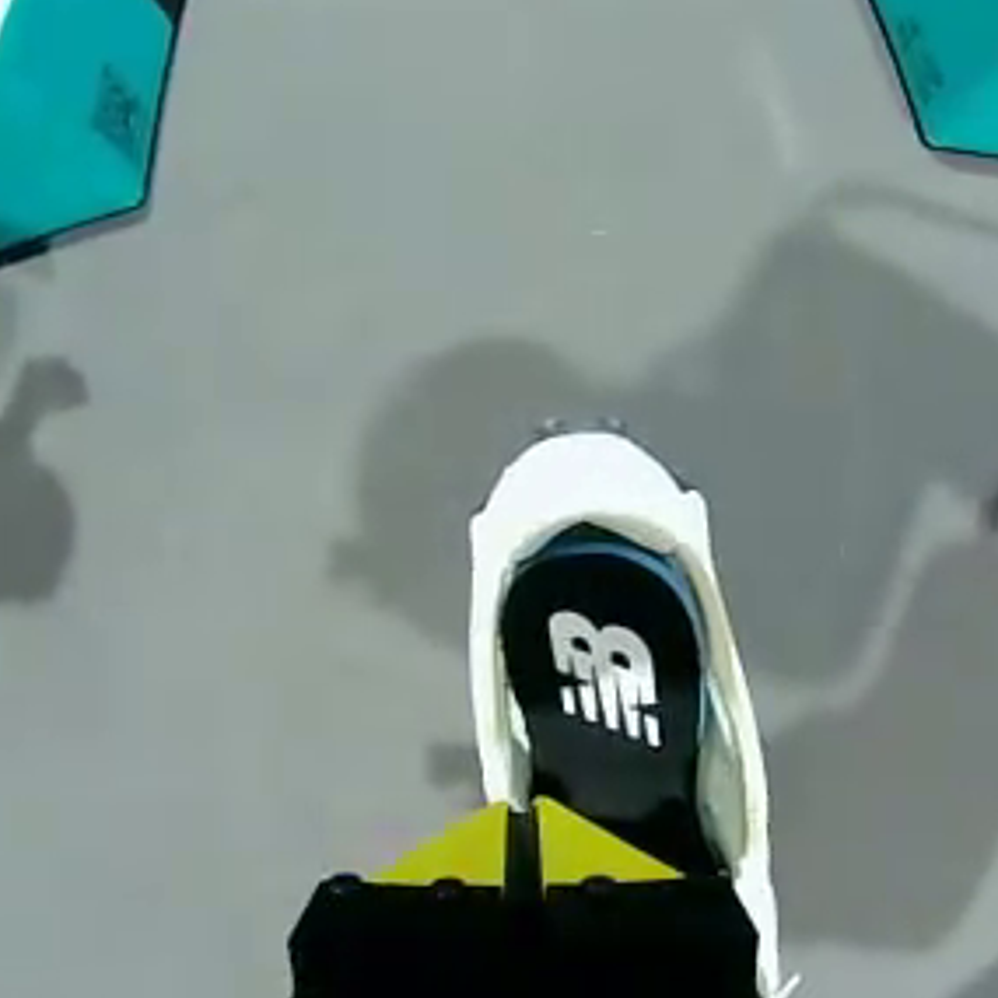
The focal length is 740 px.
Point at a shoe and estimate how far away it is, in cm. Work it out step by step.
Location: (614, 709)
Endpoints: (481, 747), (749, 713)
Apparent size = √((749 − 481)² + (747 − 713)²) = 270 px
True size ≈ 8.0 cm
Distance = focal length × true size ÷ apparent size = 740 × 8.0 ÷ 270 = 21.9 cm
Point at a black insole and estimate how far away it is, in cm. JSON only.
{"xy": [597, 632], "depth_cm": 20.8}
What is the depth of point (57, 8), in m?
0.214
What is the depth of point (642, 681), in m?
0.215
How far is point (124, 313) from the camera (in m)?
0.322
